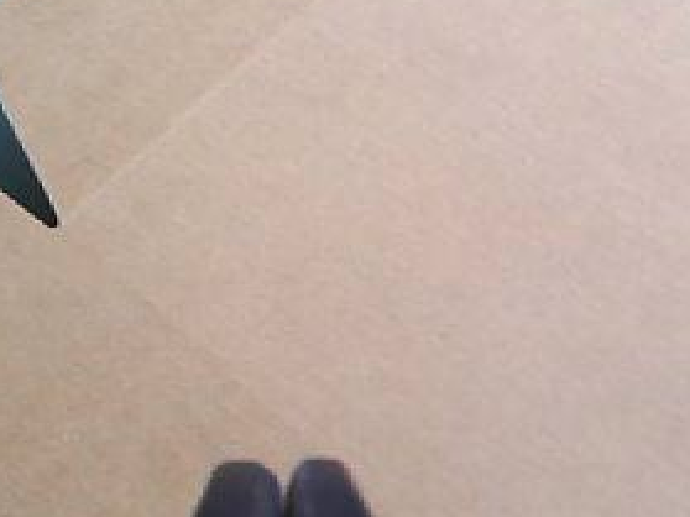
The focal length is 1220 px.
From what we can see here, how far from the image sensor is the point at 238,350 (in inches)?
12.53

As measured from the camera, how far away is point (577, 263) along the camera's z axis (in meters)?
0.32

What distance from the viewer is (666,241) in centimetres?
32.0

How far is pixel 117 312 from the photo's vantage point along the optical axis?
1.085ft

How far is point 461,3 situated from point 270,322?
12.4 centimetres

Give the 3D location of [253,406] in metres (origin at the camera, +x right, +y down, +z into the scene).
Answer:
(-0.023, 0.037, 0.308)

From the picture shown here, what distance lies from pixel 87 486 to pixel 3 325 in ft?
0.19

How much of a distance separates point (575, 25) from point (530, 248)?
81 millimetres

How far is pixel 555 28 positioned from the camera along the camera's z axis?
36.7 centimetres

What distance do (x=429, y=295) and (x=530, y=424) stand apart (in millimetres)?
44

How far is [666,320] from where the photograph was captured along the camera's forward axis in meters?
0.31

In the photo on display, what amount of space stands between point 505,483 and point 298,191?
0.340 feet

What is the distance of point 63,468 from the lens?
1.007ft

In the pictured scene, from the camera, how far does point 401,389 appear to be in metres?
0.31

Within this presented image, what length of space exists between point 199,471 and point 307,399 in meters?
0.03

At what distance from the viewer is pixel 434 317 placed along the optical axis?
12.44 inches

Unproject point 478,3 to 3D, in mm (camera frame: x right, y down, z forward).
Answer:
(41, -78, 377)

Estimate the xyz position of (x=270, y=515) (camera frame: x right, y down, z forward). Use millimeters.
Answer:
(-6, 22, 105)
